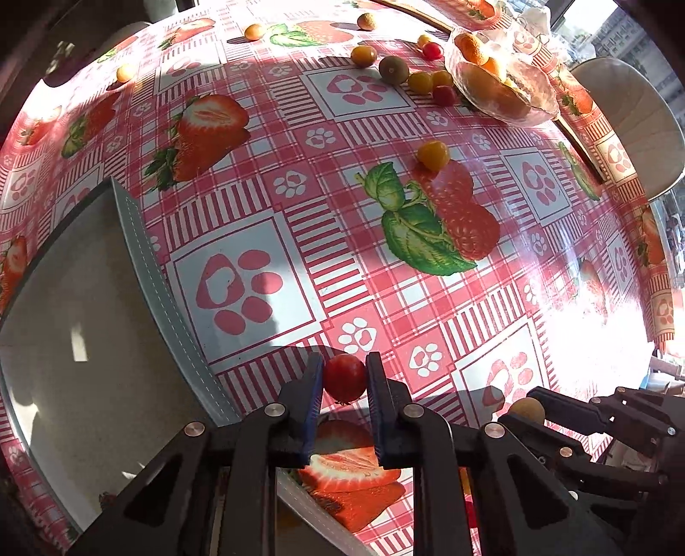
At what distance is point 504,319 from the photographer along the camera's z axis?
0.151m

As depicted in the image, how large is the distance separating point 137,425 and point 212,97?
0.240 m

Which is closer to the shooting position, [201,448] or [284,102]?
[201,448]

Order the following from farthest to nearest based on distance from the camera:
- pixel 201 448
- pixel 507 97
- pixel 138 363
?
pixel 507 97 > pixel 138 363 > pixel 201 448

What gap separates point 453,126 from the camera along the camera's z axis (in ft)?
0.562

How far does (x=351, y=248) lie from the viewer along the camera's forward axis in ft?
0.473

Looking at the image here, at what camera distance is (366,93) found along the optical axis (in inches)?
6.52

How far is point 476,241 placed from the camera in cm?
15.6

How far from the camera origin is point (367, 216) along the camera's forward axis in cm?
14.8

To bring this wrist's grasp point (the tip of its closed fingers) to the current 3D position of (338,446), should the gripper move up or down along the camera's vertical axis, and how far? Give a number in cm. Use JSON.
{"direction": "down", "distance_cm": 5.0}

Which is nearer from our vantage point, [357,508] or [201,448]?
[201,448]

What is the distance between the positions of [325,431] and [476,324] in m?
0.108

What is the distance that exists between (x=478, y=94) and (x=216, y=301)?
9.95 inches

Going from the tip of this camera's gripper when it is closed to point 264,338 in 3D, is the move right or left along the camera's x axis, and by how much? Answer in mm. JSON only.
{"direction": "left", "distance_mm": 42}

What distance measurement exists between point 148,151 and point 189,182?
0.199ft

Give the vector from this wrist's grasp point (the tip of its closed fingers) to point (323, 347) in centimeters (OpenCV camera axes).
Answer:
(-1.1, -0.6, 0.4)

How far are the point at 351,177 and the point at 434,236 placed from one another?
6.2cm

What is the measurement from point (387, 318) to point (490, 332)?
70mm

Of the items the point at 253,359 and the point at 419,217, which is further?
the point at 419,217

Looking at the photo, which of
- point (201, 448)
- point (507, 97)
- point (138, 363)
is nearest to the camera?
point (201, 448)

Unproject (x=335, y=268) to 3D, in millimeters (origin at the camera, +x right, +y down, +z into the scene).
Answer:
(-5, -12, 141)

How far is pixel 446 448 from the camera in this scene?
62 millimetres

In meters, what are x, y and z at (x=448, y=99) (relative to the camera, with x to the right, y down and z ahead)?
(0.085, -0.159, 0.163)

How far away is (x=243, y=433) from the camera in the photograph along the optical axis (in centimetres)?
6.8

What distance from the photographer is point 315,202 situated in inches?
5.74

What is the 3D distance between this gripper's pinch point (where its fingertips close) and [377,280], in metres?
0.047

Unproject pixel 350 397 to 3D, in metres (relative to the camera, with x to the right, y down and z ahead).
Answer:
(0.003, 0.050, 0.118)
